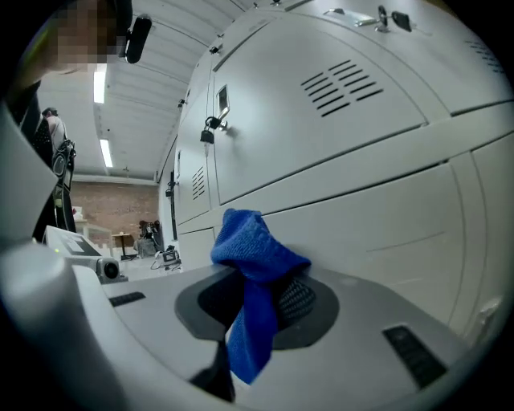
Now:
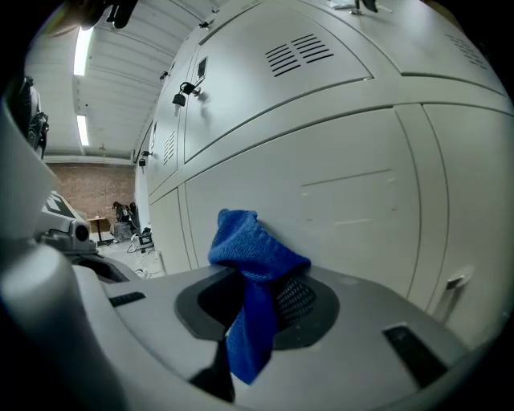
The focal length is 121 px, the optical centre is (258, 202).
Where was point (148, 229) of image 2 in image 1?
[172, 247]
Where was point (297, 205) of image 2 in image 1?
[357, 269]
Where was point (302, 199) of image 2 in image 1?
[362, 264]
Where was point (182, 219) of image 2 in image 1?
hidden
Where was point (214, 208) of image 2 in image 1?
hidden
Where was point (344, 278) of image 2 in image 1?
on the gripper
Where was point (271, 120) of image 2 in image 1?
[327, 173]
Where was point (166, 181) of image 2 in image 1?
[198, 218]
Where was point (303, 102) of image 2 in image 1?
[363, 154]
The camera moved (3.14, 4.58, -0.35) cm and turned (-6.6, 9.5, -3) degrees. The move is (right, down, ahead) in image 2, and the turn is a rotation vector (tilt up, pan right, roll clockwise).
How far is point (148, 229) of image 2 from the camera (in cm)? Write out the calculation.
In image 1: (172, 247)
Lens distortion: too large to triangulate
Depth: about 173.4 cm
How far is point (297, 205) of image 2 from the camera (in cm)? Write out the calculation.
In image 1: (357, 269)
Lens distortion: too large to triangulate
Depth: about 9.5 cm
